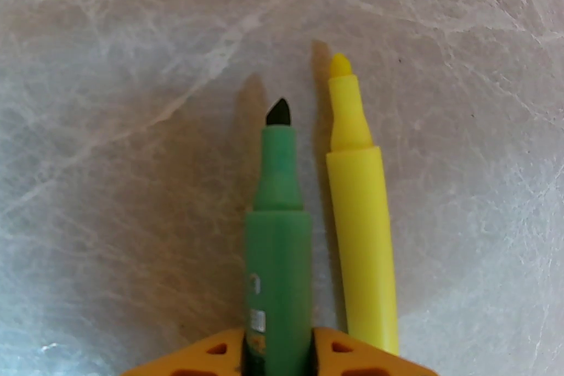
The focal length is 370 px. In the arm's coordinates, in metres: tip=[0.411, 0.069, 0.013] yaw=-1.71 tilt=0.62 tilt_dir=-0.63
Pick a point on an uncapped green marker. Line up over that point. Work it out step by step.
Uncapped green marker: at (277, 232)
Spot straight below the gripper: (277, 332)
Gap right in the image ≈ -0.005 m
Gap up in the image ≈ 0.031 m
Image right, in the arm's axes = (cos(yaw), sin(yaw)) = (cos(-1.71), sin(-1.71)) = (-0.139, -0.990)
Image up, in the arm's axes = (-sin(yaw), cos(yaw)) = (0.990, -0.139)
Move = gap right · image right + gap up · image up = -0.005 · (-0.139, -0.990) + 0.031 · (0.990, -0.139) = (0.031, 0.001) m
New position = tip + move = (0.411, 0.069) + (0.031, 0.001) = (0.442, 0.070) m
Distance to move = √(0.031² + 0.001²) = 0.031 m
Lined up before moving (within 0.02 m)? 0.031 ≥ 0.02, so no
